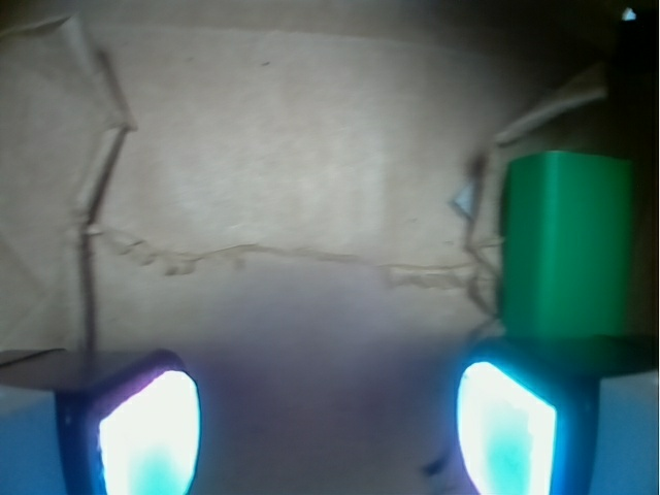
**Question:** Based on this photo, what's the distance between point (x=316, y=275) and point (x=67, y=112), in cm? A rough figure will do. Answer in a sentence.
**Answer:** My estimate is 8 cm.

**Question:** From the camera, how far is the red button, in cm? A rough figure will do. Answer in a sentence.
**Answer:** I don't see any red button in this image.

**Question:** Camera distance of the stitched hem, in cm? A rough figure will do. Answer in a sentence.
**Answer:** There isn't a stitched hem in this view.

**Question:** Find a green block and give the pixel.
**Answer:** (x=566, y=245)

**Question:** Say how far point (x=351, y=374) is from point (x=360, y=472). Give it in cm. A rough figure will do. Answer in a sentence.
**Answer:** They're about 3 cm apart.

